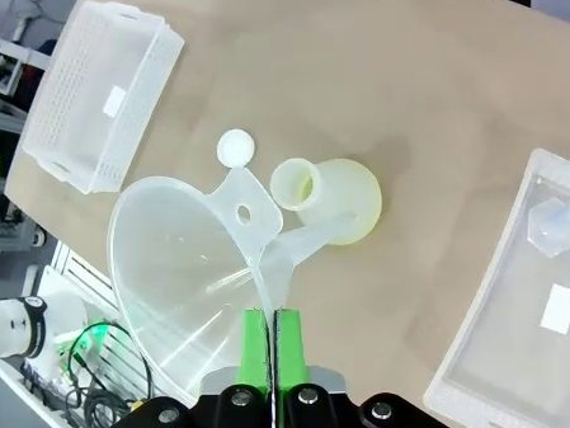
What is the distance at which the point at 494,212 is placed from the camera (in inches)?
19.54

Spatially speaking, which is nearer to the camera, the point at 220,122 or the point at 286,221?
the point at 286,221

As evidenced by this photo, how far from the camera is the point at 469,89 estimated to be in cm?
51.8

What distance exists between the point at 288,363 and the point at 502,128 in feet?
1.57

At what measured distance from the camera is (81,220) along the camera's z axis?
0.74 meters

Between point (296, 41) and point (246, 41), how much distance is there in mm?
78

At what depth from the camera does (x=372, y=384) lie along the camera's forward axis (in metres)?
0.53

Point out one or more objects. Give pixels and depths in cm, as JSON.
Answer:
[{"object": "flask", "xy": [328, 196], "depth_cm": 42.7}, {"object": "funnel", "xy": [179, 278], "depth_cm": 18.7}]

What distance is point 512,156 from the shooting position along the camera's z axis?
493 millimetres

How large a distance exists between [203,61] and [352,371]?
0.49 meters

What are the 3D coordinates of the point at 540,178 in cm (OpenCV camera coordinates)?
(28.1, -3.9, 45.3)

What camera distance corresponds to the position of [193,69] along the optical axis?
672 millimetres

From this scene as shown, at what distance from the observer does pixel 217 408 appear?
0.10 m

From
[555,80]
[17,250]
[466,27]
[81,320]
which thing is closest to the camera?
[555,80]

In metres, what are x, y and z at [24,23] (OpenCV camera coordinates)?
(-1.519, -1.141, 2.259)

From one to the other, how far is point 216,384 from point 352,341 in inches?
18.14

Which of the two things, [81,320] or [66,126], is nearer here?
[66,126]

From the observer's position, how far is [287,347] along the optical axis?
0.12 metres
